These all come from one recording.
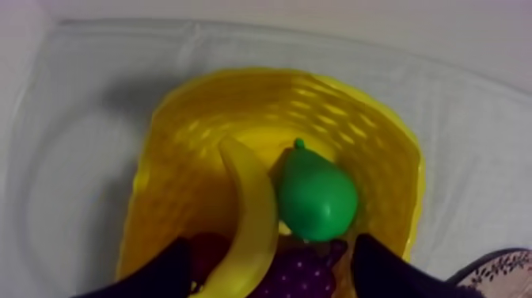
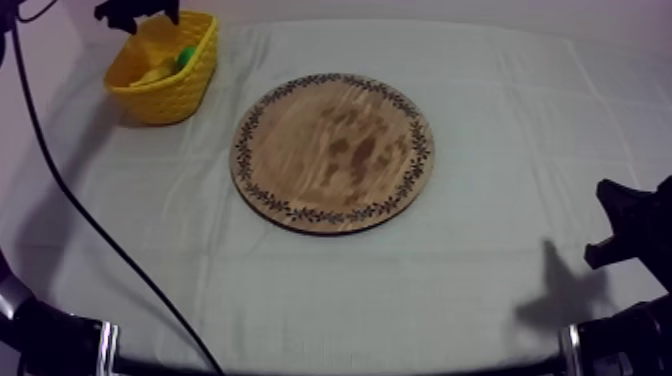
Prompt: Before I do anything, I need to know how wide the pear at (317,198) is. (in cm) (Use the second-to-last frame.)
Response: 6.5

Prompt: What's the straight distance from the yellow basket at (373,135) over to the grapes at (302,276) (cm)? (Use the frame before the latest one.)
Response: 11.1

